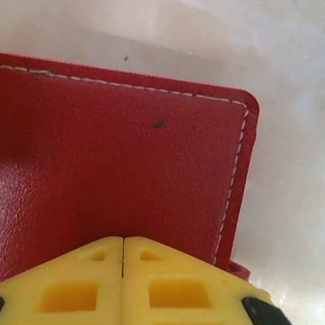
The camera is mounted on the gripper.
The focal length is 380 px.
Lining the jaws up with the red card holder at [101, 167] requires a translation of 0.5 cm to the left and 1.9 cm up.
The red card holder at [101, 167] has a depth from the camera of 9.5 cm.
